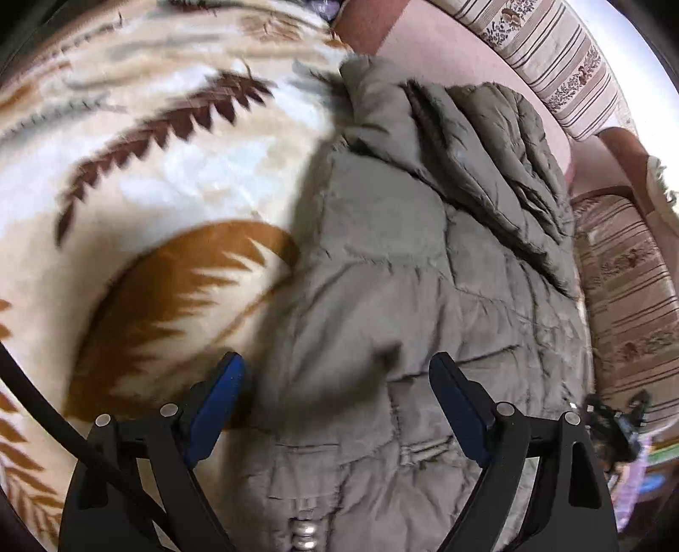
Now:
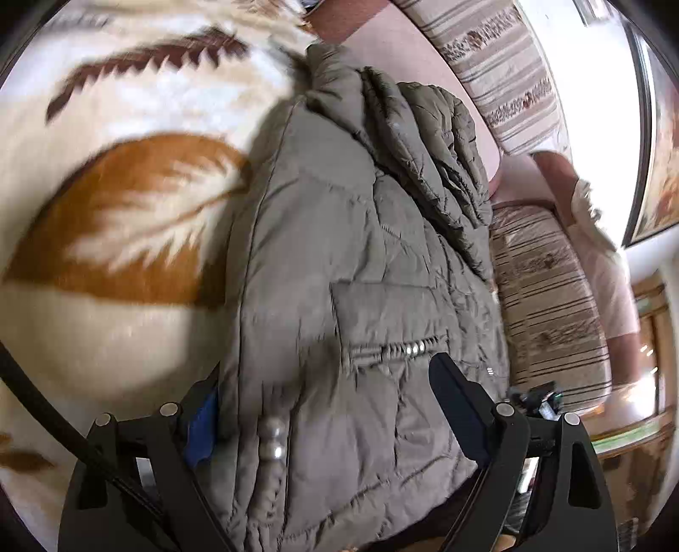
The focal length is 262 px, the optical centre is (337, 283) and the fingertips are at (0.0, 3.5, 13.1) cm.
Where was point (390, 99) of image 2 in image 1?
[447, 121]
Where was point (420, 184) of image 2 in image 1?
[497, 217]
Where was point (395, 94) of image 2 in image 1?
[451, 112]
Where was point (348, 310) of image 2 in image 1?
[409, 410]
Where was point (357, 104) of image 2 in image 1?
[409, 134]
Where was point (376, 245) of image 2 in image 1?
[450, 316]
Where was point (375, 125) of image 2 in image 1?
[436, 155]
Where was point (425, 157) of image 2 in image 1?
[498, 182]
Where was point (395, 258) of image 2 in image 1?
[474, 324]
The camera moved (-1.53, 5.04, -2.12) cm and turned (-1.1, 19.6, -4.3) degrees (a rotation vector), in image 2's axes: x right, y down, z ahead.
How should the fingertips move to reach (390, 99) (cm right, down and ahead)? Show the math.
Same point in image 1: (447, 121)
Lens distortion: too large to triangulate
Estimated depth ≈ 20.2 cm
Right of the camera ≈ 5.1 cm
Down from the camera ≈ -17.7 cm
From the fingertips = (right, down, depth) − fingertips = (5.1, -17.7, 20.2) − (0.0, 3.5, 13.1) = (5.1, -21.2, 7.1) cm
Between the fingers? no
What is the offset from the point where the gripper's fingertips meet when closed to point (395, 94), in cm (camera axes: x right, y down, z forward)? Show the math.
Same point in image 1: (451, 112)
Lens distortion: too large to triangulate
Estimated depth ≈ 21.0 cm
Right of the camera ≈ 5.8 cm
Down from the camera ≈ -19.2 cm
From the fingertips = (right, down, depth) − fingertips = (5.8, -19.2, 21.0) − (0.0, 3.5, 13.1) = (5.8, -22.7, 7.9) cm
Between the fingers? no
